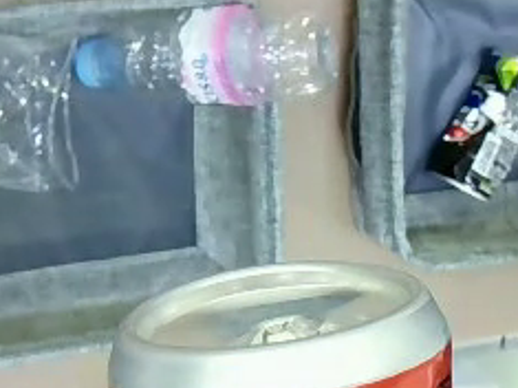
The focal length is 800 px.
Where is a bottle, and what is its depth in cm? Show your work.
Pixel: (214, 51)
Edge pixels: (206, 9), (206, 102)
Span in pixels = 102 - 9 = 93 px
Actual span: about 5.4 cm
Distance = focal length * actual span / span in pixels = 800 * 5.4 / 93 = 46.5 cm
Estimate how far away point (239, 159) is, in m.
0.543
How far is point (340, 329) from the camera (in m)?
0.107
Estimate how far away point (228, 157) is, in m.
0.554
